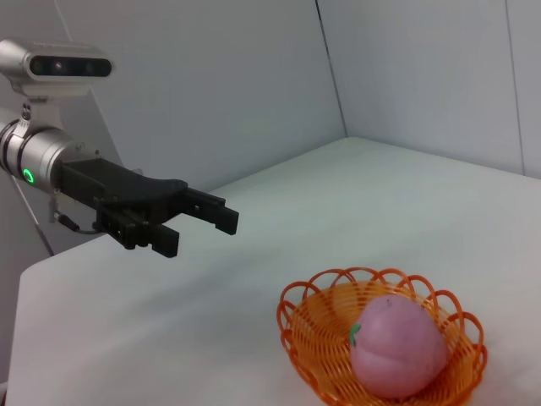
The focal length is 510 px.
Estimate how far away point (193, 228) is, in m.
0.740
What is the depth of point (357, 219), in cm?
61.2
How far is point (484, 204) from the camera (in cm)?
55.6
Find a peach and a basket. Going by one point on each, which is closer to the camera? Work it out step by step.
Peach: pixel (397, 345), depth ≈ 32.0 cm
Basket: pixel (313, 315), depth ≈ 41.4 cm
Comparison: 32.0 < 41.4
Answer: peach
